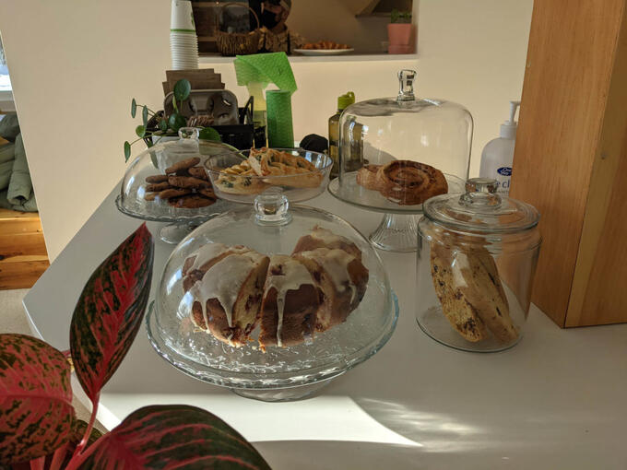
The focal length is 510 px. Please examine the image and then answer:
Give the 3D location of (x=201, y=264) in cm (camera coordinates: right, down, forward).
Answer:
(-11, 3, 51)

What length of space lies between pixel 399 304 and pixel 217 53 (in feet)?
6.47

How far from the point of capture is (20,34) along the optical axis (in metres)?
2.08

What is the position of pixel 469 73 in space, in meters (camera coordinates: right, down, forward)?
(0.75, -0.78, 2.44)

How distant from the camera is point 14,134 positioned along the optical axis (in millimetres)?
2697

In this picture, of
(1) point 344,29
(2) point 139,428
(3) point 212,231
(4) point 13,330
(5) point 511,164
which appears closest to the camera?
(2) point 139,428

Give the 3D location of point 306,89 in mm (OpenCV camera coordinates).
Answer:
(-34, -708, 2465)

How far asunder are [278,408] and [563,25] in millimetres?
524

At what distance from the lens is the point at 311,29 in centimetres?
275

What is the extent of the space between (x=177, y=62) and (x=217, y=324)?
1182 millimetres

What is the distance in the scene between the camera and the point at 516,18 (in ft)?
7.67

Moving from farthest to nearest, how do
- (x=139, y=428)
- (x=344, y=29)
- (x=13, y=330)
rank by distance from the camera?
(x=344, y=29) → (x=13, y=330) → (x=139, y=428)

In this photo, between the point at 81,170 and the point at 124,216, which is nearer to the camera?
the point at 124,216

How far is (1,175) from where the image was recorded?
2.49 meters

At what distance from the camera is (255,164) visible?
83 centimetres

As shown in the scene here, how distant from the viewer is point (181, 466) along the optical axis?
0.20 metres

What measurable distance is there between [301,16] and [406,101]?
2.04 meters

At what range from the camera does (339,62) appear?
7.93ft

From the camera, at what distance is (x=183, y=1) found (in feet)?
4.58

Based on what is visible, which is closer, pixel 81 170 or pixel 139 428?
pixel 139 428

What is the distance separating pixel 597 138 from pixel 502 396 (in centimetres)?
28

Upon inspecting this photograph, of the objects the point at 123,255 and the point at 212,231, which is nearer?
the point at 123,255

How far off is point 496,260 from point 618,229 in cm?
15
